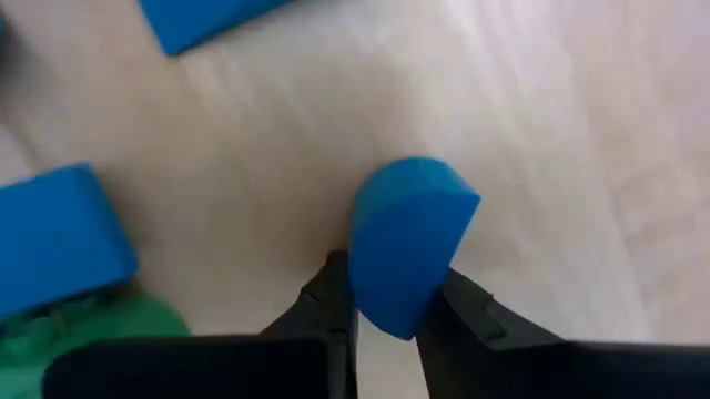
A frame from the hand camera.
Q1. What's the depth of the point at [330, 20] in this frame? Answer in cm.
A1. It's roughly 9.0 cm from the lens.

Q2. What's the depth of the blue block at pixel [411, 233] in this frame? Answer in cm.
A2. It's roughly 7.9 cm from the lens.

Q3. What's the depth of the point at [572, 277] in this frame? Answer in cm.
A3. It's roughly 11.1 cm from the lens.

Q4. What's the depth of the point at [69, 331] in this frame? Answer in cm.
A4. It's roughly 9.2 cm from the lens.

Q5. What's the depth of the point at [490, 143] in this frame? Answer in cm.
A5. It's roughly 10.0 cm from the lens.

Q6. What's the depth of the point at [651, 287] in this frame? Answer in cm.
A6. It's roughly 11.3 cm from the lens.

